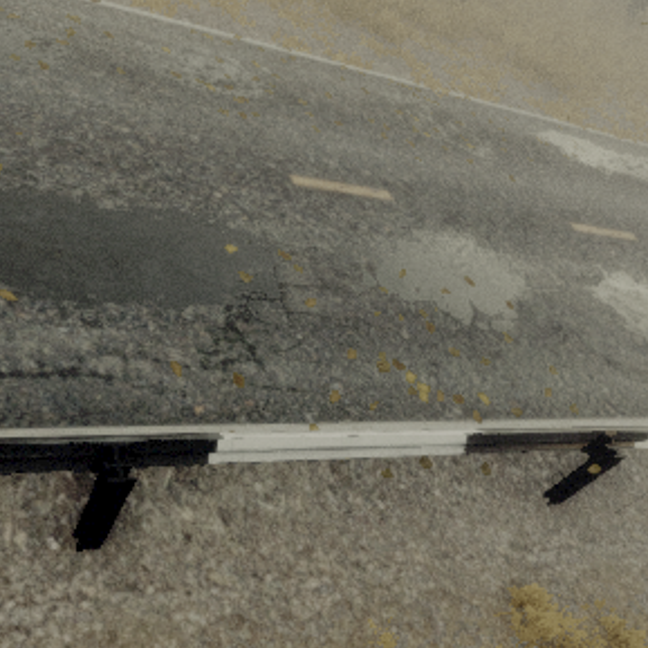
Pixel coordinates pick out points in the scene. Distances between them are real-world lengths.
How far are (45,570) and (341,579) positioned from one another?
242cm

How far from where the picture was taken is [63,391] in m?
5.45

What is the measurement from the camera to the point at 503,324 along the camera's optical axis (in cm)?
931

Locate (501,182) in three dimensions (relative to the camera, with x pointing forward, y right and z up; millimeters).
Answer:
(12174, 2558, 1983)

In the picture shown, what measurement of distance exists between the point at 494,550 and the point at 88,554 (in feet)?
12.8

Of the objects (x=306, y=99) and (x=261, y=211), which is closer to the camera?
(x=261, y=211)

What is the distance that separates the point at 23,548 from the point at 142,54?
7.22 m

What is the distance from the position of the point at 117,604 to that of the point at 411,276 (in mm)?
5585

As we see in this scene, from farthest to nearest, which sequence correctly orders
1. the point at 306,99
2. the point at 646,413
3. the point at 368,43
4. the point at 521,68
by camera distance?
the point at 521,68
the point at 368,43
the point at 306,99
the point at 646,413

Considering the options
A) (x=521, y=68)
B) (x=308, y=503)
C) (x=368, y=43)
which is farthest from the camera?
(x=521, y=68)

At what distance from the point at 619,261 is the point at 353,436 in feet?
26.3

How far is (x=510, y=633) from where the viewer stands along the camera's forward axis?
6165 mm

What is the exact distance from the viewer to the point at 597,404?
9152mm

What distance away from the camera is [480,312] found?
363 inches

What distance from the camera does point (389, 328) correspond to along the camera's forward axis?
320 inches

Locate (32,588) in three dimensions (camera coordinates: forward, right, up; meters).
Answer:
(4.36, -1.96, -1.77)

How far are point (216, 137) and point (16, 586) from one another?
6226mm

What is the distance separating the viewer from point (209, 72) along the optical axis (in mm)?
10347

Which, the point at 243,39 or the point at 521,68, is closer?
the point at 243,39

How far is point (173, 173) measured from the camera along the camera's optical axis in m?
8.16

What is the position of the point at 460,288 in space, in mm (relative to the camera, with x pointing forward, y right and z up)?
(9386, 1582, 338)

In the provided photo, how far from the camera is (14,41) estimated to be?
860 centimetres

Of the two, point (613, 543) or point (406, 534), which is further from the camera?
point (613, 543)
